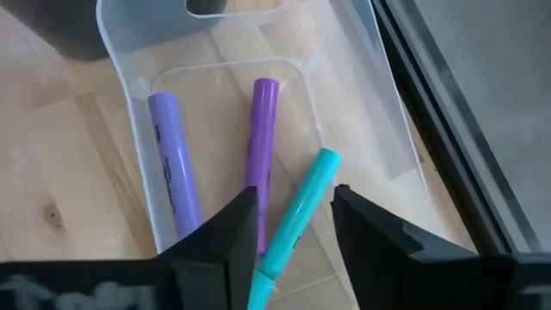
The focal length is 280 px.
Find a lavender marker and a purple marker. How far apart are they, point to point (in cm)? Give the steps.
Lavender marker: at (172, 168), depth ≈ 18.0 cm
Purple marker: at (261, 147), depth ≈ 19.5 cm
Difference in the image plane ≈ 5.8 cm
Depth difference = 19.5 - 18.0 = 1.5 cm
Total distance = √(difference in the image plane² + depth difference²) = √(5.8² + 1.5²) = 6.0 cm
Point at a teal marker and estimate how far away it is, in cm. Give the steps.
Position in the image: (296, 213)
Opposite edges: (279, 224), (300, 235)
Span in pixels = √((300 - 279)² + (235 - 224)²) = 24 px
Actual span ≈ 1.6 cm
Distance from the camera = focal length × actual span / span in pixels = 280 × 1.6 / 24 = 18.7 cm
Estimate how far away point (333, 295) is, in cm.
21.4
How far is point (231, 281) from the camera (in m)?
0.063
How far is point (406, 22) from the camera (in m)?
0.265
